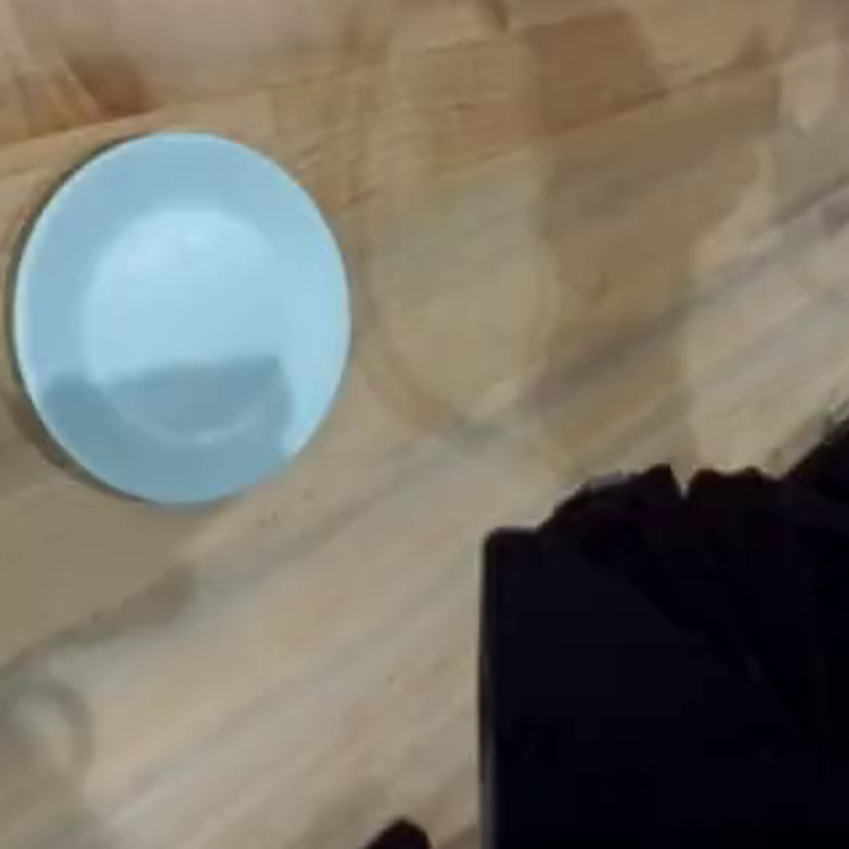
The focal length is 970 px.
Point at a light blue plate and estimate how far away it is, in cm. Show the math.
Position in the image: (184, 318)
Edge pixels: (179, 134), (179, 504)
Size in the image = 504 - 134 = 370 px
True size ~ 11.4 cm
Distance from the camera = focal length * true size / size in the image = 970 * 11.4 / 370 = 29.9 cm
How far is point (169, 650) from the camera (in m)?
0.317
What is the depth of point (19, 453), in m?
0.277
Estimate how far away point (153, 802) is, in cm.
31.9
